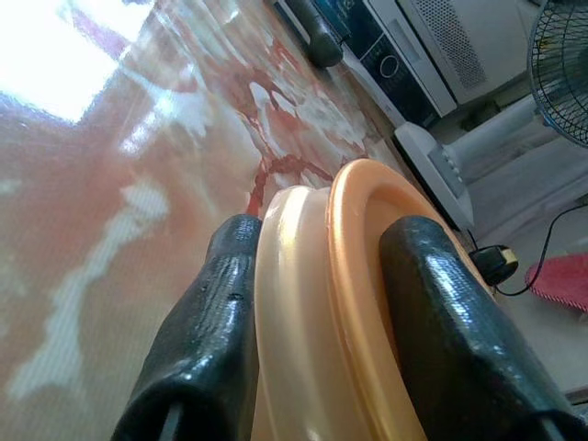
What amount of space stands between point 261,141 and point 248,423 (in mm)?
180

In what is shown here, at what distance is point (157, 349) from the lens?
0.061m

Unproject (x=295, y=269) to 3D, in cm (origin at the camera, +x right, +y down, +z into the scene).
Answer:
(-0.1, 0.9, 7.0)

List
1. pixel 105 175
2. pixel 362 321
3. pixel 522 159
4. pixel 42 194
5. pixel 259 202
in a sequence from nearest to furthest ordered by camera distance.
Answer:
pixel 362 321, pixel 42 194, pixel 105 175, pixel 259 202, pixel 522 159

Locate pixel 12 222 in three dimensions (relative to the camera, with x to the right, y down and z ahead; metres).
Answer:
(-0.073, 0.001, 0.094)

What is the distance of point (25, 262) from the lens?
0.091 m

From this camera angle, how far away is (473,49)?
0.877 m

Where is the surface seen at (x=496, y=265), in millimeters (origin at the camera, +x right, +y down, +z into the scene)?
(325, 76, 606)

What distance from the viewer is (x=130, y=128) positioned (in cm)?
14.5

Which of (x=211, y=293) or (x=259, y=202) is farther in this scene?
(x=259, y=202)

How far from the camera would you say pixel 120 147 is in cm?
13.6

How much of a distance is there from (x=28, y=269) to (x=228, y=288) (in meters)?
0.058

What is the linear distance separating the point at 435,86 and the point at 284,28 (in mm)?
672

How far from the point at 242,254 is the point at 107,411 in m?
0.050

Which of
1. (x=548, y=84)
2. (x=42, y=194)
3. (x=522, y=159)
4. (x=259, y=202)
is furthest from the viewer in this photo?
(x=522, y=159)

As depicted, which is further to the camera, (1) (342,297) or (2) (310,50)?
(2) (310,50)

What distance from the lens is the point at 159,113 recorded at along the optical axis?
0.163 metres

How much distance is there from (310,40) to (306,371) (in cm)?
47.3

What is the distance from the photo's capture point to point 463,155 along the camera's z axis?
0.774 metres

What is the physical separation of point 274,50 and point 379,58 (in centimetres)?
60.8

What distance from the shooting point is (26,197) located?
0.100m

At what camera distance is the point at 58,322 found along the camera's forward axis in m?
0.090

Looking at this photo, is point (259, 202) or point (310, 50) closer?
point (259, 202)
